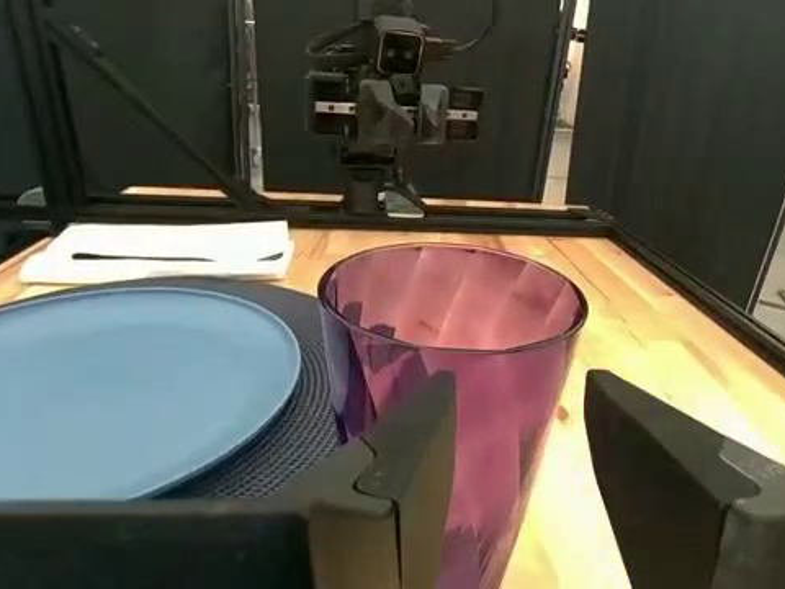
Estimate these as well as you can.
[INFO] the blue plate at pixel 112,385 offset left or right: left by 252 mm
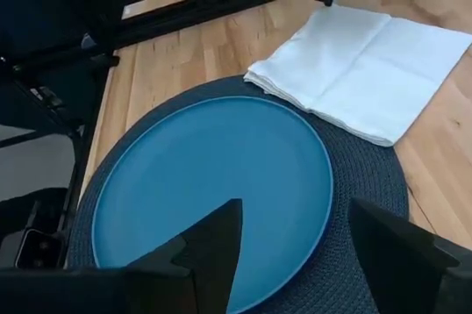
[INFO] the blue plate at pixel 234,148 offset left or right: left by 52 mm
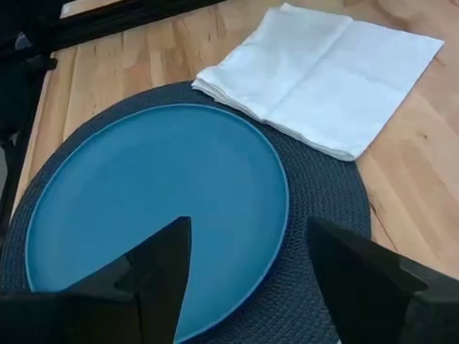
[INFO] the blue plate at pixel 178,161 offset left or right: left by 58 mm
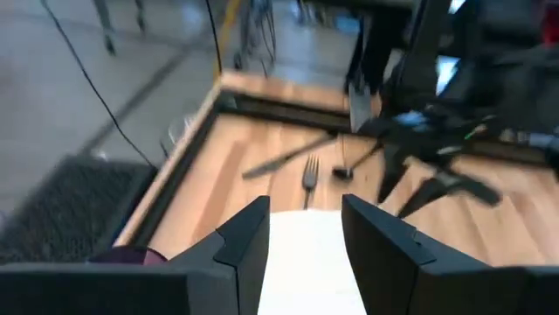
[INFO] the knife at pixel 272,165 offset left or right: left by 28 mm
